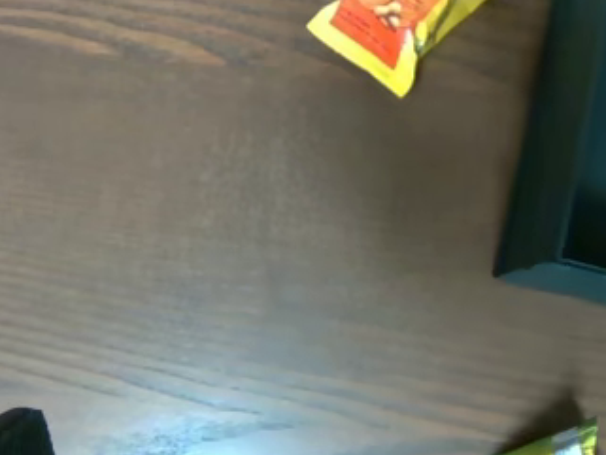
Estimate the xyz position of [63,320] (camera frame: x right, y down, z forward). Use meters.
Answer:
(-0.123, 0.048, 0.320)

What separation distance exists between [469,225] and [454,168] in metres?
0.031

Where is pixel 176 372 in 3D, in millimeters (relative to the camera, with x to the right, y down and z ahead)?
(-63, 73, 312)

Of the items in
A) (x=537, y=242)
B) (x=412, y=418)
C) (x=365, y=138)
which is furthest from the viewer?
(x=365, y=138)

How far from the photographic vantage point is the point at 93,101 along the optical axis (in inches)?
13.31

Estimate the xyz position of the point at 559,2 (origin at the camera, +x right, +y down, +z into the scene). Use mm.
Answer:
(136, -119, 318)

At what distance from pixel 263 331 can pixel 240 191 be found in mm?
74

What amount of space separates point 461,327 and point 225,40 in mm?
199

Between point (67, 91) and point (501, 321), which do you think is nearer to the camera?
point (501, 321)

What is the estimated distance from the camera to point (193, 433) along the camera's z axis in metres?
0.307

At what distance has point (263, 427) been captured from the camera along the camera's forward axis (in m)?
0.305

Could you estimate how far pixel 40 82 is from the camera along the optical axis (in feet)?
1.120

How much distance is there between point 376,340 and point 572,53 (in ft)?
0.537

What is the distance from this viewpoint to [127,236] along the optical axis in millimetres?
325

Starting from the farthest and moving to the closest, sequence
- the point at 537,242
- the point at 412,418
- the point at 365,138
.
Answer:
1. the point at 365,138
2. the point at 412,418
3. the point at 537,242

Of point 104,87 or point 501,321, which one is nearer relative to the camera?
point 501,321

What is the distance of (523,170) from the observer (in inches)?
12.06

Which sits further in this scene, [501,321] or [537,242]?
[501,321]

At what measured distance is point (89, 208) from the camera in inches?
12.93

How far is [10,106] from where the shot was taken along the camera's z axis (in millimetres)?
340

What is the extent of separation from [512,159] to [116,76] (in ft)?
0.717

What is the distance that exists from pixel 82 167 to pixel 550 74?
248 millimetres

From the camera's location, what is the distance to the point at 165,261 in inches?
12.65
